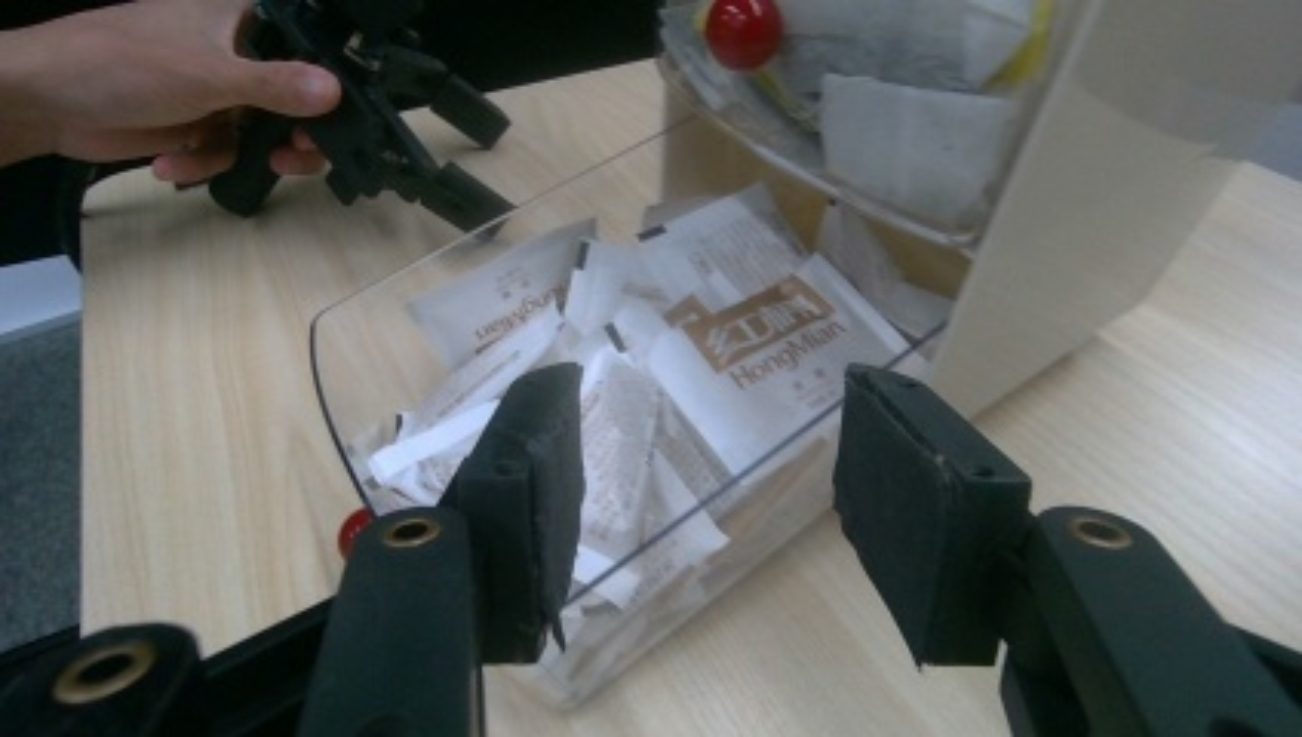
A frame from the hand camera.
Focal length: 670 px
The overall length of the white printed sachet located at (486, 302) works out to 0.054 meters.
Edge to edge, the white printed sachet located at (486, 302) spans 0.023 meters.
